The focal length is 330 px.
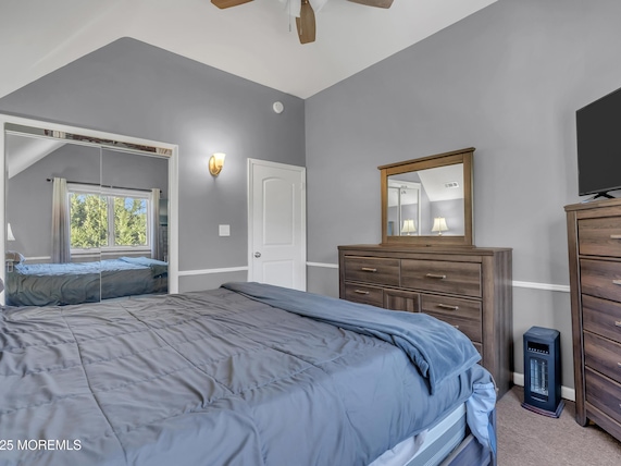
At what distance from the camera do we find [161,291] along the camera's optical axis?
3314 millimetres

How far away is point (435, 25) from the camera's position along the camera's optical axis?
2.92 metres

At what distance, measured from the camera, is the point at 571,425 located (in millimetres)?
1934

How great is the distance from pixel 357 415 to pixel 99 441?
0.64m

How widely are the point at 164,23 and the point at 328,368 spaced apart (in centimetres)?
331

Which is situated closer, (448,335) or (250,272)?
(448,335)

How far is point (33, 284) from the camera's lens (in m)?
2.69

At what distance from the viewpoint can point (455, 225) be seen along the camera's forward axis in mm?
2748

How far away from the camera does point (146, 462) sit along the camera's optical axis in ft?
2.12

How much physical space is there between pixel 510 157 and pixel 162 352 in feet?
8.89

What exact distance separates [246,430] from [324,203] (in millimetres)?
3518

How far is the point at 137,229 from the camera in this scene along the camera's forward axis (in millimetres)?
3179

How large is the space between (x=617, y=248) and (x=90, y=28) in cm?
361

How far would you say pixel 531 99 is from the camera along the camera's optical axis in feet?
7.92

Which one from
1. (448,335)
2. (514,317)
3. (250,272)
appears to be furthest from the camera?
(250,272)

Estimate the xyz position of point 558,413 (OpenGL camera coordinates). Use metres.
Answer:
(1.60, -1.16, -2.05)

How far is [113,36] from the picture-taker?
9.53 ft

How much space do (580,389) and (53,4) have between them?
3.62 m

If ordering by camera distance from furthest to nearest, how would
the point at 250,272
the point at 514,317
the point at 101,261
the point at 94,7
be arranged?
the point at 250,272
the point at 101,261
the point at 514,317
the point at 94,7

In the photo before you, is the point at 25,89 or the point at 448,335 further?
the point at 25,89

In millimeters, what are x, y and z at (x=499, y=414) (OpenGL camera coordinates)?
(1251, -1196, -2106)

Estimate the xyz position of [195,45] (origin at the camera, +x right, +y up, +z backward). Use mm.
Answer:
(-1138, 1859, -3272)

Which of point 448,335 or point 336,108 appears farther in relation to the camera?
point 336,108
